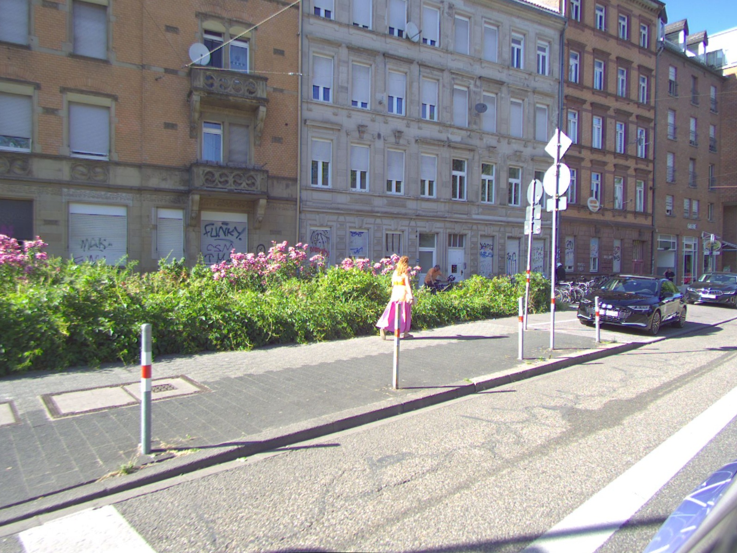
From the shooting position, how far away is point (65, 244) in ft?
48.6

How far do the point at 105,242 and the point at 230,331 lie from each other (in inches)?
422

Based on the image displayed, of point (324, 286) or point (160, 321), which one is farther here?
point (324, 286)

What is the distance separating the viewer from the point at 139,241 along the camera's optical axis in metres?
15.9

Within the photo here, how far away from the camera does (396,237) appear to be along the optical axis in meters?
21.3

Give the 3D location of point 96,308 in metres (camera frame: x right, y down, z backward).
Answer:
(-4.19, 0.48, -6.76)

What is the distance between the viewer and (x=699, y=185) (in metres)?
33.5

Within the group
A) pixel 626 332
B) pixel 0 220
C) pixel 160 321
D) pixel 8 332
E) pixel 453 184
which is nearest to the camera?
pixel 8 332

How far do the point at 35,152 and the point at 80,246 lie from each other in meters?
3.23

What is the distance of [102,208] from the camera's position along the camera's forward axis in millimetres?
15458

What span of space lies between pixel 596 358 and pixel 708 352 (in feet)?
9.42

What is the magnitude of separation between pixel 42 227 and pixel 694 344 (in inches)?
733

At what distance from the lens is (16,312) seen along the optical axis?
243 inches

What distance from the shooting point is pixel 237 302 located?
29.4ft

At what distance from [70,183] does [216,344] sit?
11.2m

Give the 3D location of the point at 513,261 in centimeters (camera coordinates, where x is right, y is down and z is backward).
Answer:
(761, -73, -2475)

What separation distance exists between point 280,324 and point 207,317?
1.36 metres

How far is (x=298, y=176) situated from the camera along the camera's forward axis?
1845 centimetres

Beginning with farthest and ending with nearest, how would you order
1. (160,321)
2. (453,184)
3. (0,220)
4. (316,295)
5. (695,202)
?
1. (695,202)
2. (453,184)
3. (0,220)
4. (316,295)
5. (160,321)

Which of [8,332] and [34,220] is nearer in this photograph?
[8,332]

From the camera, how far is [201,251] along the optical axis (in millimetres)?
17003

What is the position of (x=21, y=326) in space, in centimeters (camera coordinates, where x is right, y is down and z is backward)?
(-468, 65, -584)

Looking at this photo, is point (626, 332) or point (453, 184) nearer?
point (626, 332)
